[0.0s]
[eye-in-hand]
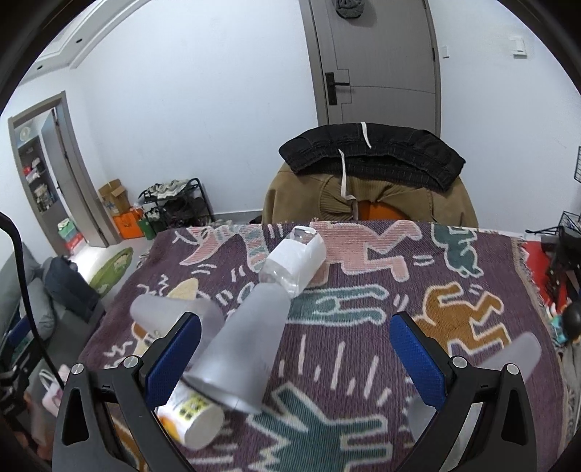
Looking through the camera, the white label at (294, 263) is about 29.4 cm away.
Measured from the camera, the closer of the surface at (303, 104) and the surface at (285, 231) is the surface at (285, 231).
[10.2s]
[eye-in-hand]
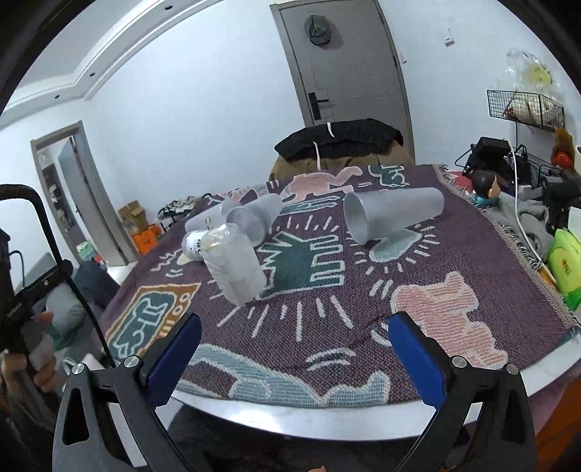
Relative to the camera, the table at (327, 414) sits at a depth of 16.4 cm.
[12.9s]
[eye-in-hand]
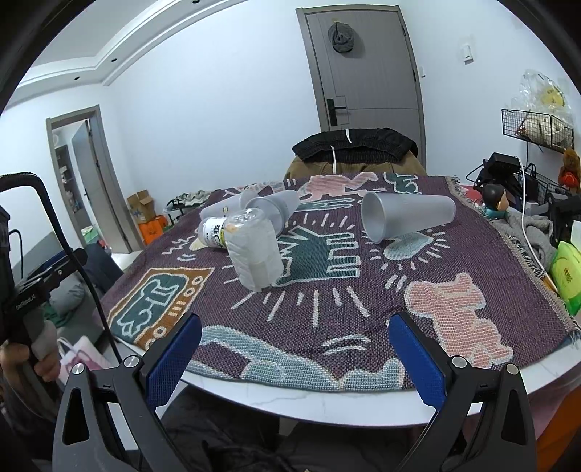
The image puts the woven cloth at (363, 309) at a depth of 25.0 cm.
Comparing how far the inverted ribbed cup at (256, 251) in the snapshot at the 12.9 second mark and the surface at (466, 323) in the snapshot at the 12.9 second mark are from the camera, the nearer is the surface at (466, 323) in the snapshot at the 12.9 second mark.
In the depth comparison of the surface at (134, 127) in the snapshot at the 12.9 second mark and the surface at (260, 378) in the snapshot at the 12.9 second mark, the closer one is the surface at (260, 378) in the snapshot at the 12.9 second mark.
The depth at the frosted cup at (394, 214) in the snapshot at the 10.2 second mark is 32.3 cm.
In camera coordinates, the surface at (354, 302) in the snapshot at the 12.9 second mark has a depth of 26.4 cm.
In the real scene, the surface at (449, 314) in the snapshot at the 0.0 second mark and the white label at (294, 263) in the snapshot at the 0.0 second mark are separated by 23.2 cm, point to point.
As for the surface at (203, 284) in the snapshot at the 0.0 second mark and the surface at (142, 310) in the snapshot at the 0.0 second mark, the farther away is the surface at (203, 284) in the snapshot at the 0.0 second mark.
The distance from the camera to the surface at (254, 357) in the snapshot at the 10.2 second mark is 23.2 cm.
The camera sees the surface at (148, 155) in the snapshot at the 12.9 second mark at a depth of 200.9 cm.
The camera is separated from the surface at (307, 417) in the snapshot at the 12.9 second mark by 15.9 cm.
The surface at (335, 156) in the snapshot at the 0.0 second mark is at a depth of 52.3 cm.
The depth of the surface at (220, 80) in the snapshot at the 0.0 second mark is 118.9 cm.
